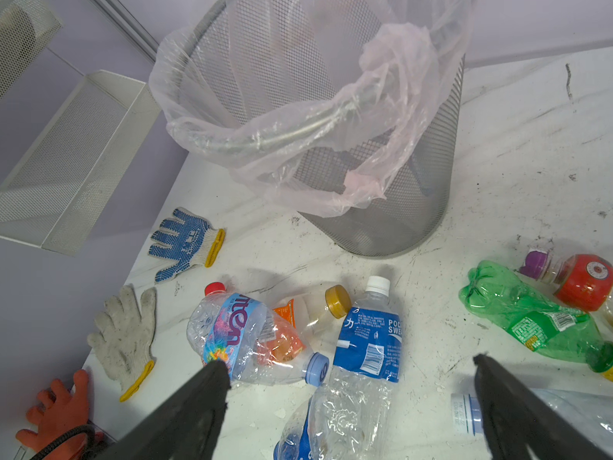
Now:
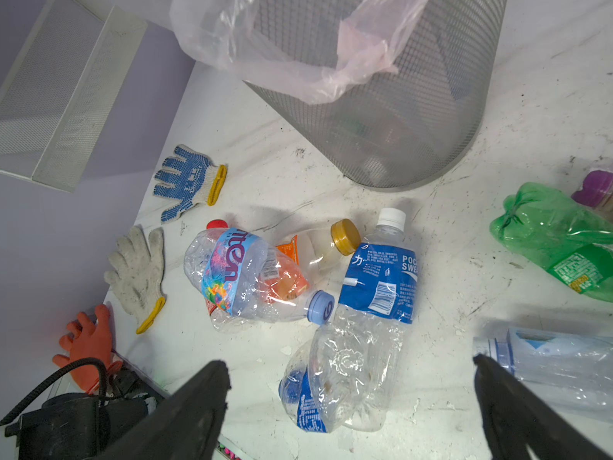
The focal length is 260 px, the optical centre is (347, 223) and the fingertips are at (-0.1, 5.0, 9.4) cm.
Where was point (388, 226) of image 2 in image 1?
[375, 292]
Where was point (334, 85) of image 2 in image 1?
[342, 205]
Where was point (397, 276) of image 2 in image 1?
[385, 339]
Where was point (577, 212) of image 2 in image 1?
[520, 287]
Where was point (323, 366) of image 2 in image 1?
[322, 427]
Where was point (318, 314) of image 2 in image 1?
[315, 376]
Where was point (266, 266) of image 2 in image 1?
[264, 329]
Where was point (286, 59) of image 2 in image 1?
[308, 189]
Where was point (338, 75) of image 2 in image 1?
[345, 199]
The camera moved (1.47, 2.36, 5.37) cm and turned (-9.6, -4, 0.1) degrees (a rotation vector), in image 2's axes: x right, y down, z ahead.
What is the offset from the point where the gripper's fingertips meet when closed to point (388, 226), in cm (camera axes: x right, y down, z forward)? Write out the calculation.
Same point in image 1: (375, 292)
Lens distortion: small, but non-square pixels can throw off triangulation
Estimated depth ≈ 29.1 cm
Right of the camera = (x - centre x) * depth / focal length = (388 - 347) * 29.1 / 260 = 4.6 cm
Down from the camera = (y - centre y) * depth / focal length = (226 - 223) * 29.1 / 260 = 0.3 cm
Offset = (right, down, depth) - fingertips = (4.6, 0.3, 29.1) - (-0.1, 5.0, 9.4) = (4.7, -4.7, 19.7) cm
If I closed now, would that point be between the fingertips? no
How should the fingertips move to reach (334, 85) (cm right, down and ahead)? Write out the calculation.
Same point in image 1: (342, 205)
Lens distortion: small, but non-square pixels can throw off triangulation
Estimated depth ≈ 13.6 cm
Right of the camera ≈ -0.7 cm
Down from the camera ≈ -6.7 cm
Offset = (right, down, depth) - fingertips = (-0.7, -6.7, 13.6) - (-0.1, 5.0, 9.4) = (-0.6, -11.7, 4.2) cm
If I closed now, would that point be between the fingertips? no
